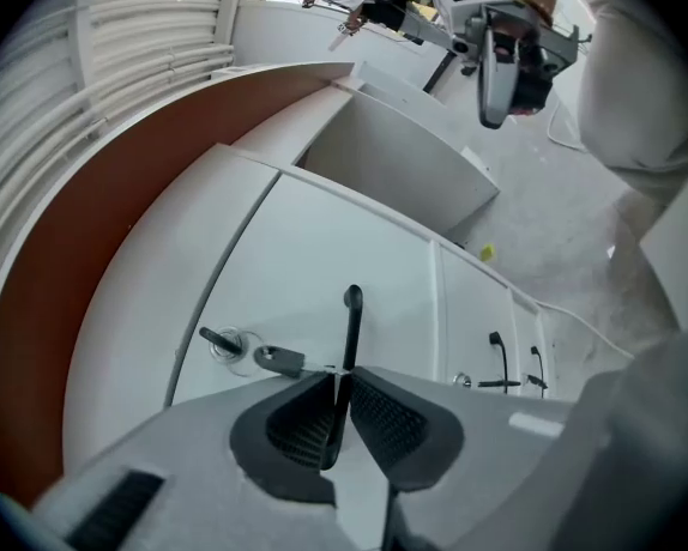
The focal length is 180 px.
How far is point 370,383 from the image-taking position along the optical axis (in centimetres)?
8.2

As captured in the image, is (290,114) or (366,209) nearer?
(366,209)

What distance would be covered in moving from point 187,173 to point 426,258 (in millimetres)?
242

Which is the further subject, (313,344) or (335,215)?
(335,215)

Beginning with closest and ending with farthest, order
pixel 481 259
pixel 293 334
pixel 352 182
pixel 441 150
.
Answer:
pixel 293 334
pixel 441 150
pixel 481 259
pixel 352 182

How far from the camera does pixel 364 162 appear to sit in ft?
1.951

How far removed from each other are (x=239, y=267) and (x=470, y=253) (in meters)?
0.770

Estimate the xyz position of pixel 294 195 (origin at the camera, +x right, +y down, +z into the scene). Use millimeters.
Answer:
(-43, -70, 149)

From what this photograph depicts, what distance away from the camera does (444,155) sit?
0.499 metres

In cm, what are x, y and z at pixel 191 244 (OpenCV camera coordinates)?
(-10.1, -2.1, 9.8)

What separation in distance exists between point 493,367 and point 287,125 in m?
0.423

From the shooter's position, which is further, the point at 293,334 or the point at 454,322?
the point at 454,322

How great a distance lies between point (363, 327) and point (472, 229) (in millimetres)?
761

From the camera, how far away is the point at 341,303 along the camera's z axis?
12.4 centimetres

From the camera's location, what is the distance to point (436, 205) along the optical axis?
0.676 m

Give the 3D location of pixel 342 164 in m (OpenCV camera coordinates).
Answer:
(-0.006, -0.417, 0.619)

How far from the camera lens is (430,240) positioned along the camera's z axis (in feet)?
0.644

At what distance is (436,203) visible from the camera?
66.6 cm

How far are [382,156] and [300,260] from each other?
620 millimetres

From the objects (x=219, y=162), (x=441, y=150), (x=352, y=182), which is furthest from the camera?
(x=352, y=182)

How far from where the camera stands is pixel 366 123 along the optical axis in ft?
1.561

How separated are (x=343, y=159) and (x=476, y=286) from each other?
61.9cm

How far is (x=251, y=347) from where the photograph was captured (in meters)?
0.091
